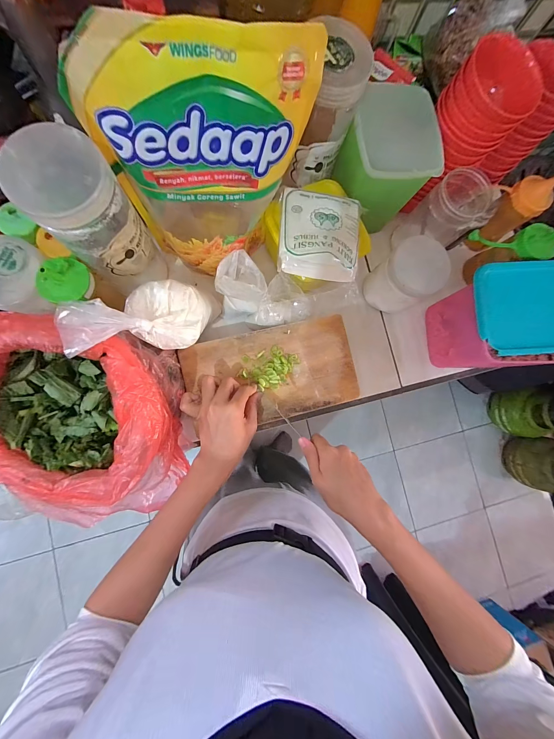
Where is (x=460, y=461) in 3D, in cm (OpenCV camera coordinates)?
(95.1, 48.1, 144.4)

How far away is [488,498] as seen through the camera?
1.43m

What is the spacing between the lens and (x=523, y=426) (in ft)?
4.30

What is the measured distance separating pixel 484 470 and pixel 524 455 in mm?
201

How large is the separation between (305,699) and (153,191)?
441mm

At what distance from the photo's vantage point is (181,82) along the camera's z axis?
22.0cm

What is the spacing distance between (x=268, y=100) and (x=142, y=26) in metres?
0.10

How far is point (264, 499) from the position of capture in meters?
0.45

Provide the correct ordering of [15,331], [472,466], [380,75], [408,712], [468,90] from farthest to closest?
[472,466] > [380,75] > [468,90] > [15,331] > [408,712]

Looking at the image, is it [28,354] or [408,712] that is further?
[28,354]

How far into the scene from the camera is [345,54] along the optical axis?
0.993ft

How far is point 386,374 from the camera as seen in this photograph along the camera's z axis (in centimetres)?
49.7

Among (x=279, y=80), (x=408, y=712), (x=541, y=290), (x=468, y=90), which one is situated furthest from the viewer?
(x=541, y=290)

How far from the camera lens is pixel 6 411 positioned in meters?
0.35

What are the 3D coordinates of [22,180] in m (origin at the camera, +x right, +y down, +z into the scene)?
(-0.226, -0.167, 0.243)

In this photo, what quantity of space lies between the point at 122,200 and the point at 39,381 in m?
0.24

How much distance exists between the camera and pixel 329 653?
7.93 inches

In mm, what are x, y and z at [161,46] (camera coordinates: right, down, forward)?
(-84, -232, 200)

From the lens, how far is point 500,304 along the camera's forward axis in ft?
1.28

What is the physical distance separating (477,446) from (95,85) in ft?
5.91

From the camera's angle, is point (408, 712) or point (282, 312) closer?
point (408, 712)

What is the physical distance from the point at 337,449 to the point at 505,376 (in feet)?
4.60
